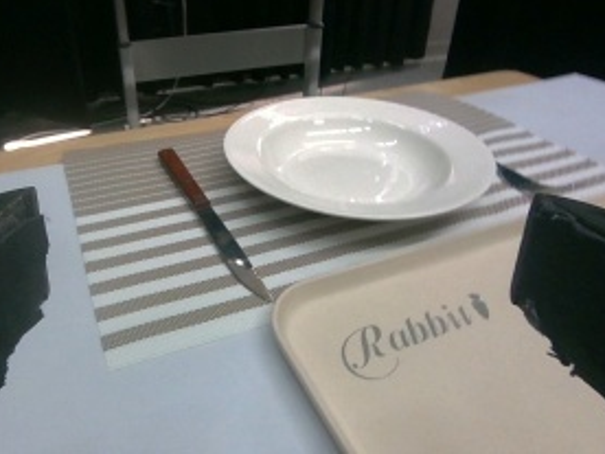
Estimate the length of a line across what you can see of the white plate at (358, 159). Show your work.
Physical size ≈ 20.6 cm
Edge pixels: (224, 145), (494, 172)
Size in the image = √((494 - 224)² + (172 - 145)²) = 271 px
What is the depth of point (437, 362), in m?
0.245
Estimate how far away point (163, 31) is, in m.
1.967
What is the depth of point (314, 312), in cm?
27.6
